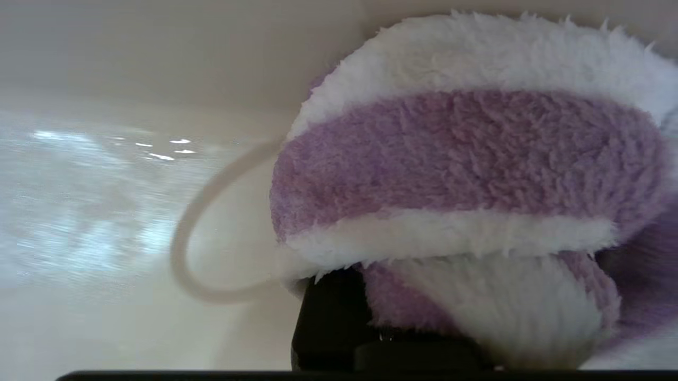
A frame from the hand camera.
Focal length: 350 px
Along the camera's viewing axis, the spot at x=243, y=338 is 6.6 in out.
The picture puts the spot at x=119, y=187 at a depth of 6.4 in.
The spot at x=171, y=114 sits 6.0 in from the camera.
